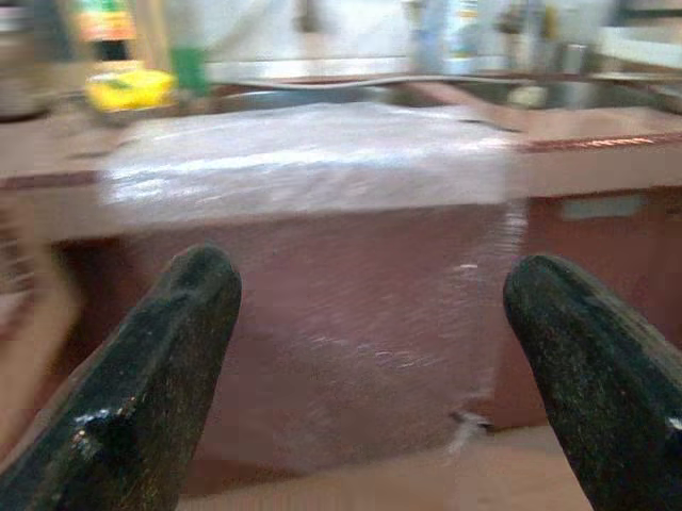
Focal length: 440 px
> What's the camera depth reading for point (175, 392) in inches? Return JSON.
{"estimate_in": 2.6}
> In this image, which is closer: point (309, 151) or point (378, 311)? Return JSON.
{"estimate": "point (309, 151)"}
> Point (303, 188) or point (336, 343), which one's closer? Return JSON.
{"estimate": "point (303, 188)"}
> Work out how far point (265, 82) is from the camera's viewpoint. Report lengths in inches. Return JSON.
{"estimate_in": 35.4}
> Tell me how far into the scene point (427, 217) sits, measured from the camera. Report lengths in inches. Return JSON.
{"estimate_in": 21.2}
